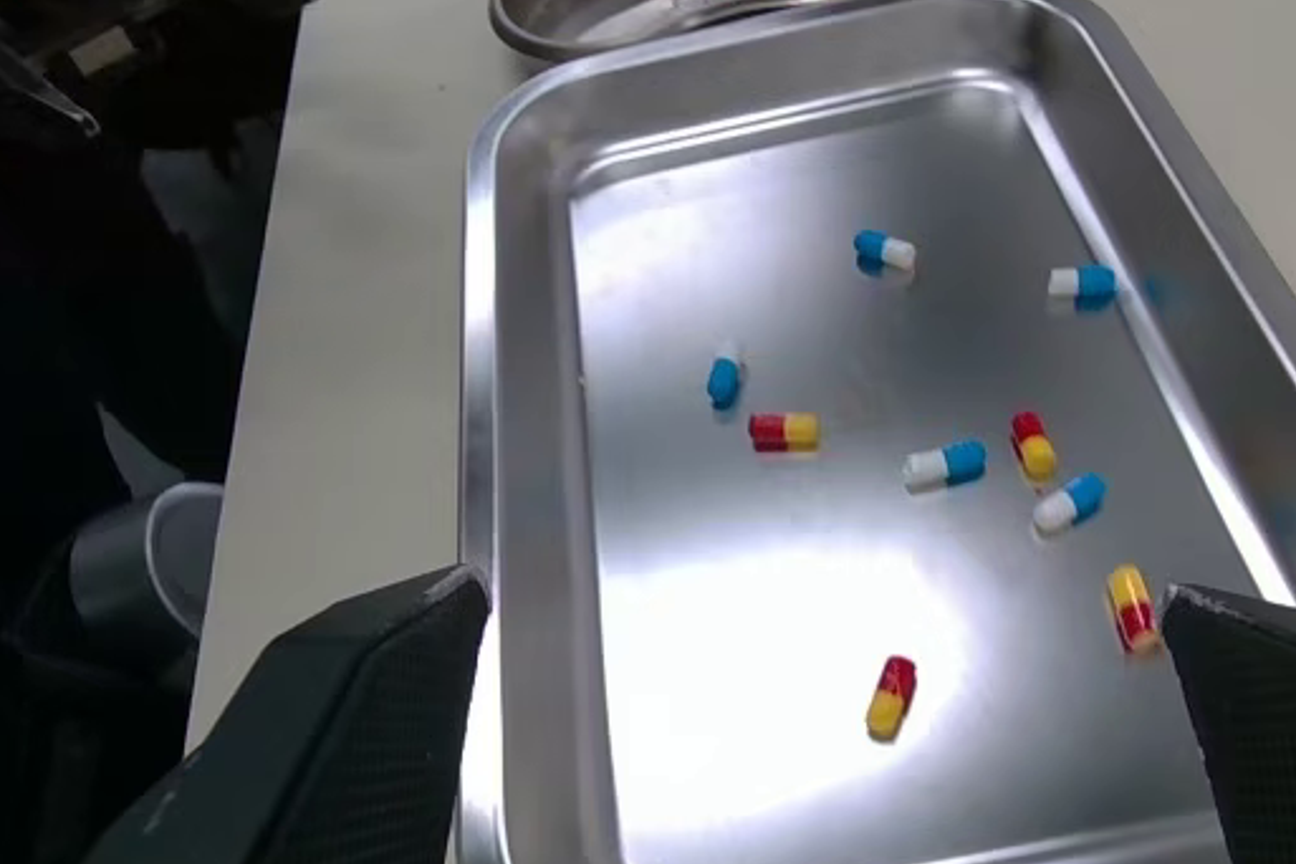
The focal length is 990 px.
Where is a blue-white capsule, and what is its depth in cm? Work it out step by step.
Location: (956, 463)
Opposite edges: (902, 477), (983, 457)
Span in the image = sqrt((983 - 902)**2 + (477 - 457)**2) = 83 px
Actual span ~ 2.1 cm
Depth = focal length * actual span / span in the image = 990 * 2.1 / 83 = 25.0 cm
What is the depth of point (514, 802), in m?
0.202
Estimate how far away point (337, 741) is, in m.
0.066
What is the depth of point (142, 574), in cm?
41.3
